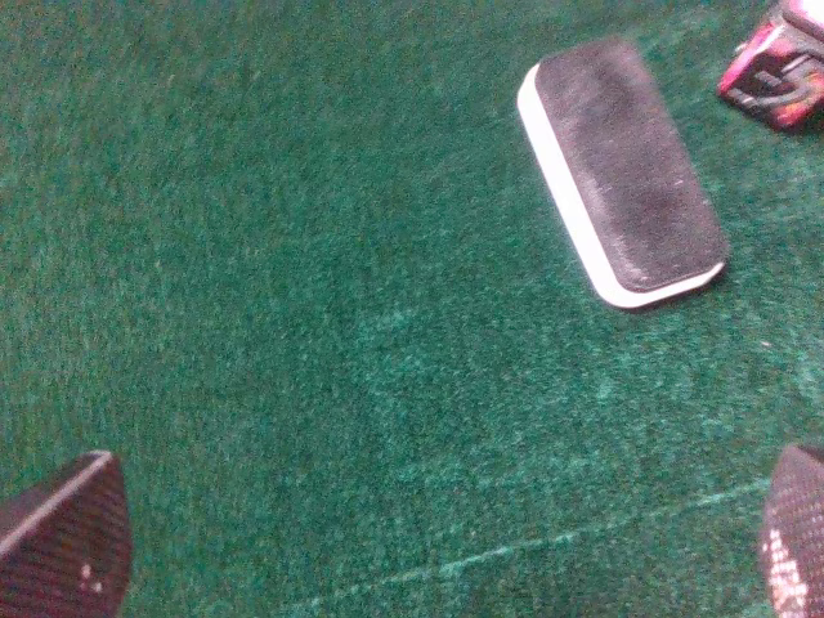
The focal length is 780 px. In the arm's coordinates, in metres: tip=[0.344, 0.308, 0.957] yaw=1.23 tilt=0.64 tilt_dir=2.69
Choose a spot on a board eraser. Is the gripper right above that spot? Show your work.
Board eraser: pixel (623, 166)
Going straight down, the gripper lands at: (383, 499)
Offset right in the image ≈ 0.110 m
Offset up in the image ≈ 0.149 m
Image right, in the arm's axes = (cos(yaw), sin(yaw)) = (cos(1.23), sin(1.23)) = (0.334, 0.942)
Image up, in the arm's axes = (-sin(yaw), cos(yaw)) = (-0.942, 0.334)
Move = offset right × image right + offset up × image up = 0.110 × (0.334, 0.942) + 0.149 × (-0.942, 0.334) = (-0.104, 0.153) m
Goal = tip + move = (0.344, 0.308) + (-0.104, 0.153) = (0.240, 0.461) m
Distance to move = √((-0.104)² + 0.153²) = 0.185 m
Lined up (within 0.02 m)? 0.185 ≥ 0.02, so no
